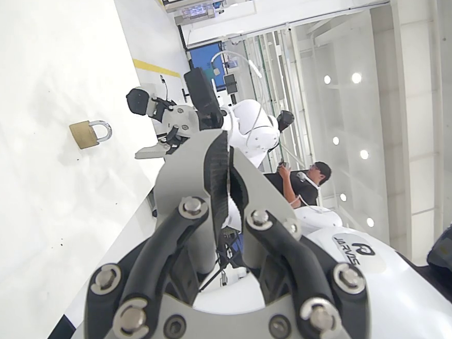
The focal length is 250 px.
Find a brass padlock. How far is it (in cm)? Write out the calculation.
Location: (84, 134)
Edges: (88, 121), (94, 145)
Span in the image = √((94 - 88)² + (145 - 121)²) = 25 px
Physical span ≈ 4.3 cm
Distance = focal length × physical span / span in the image = 250 × 4.3 / 25 = 43.0 cm
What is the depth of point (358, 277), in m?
0.072
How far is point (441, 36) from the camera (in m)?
2.998
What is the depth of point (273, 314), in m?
0.061
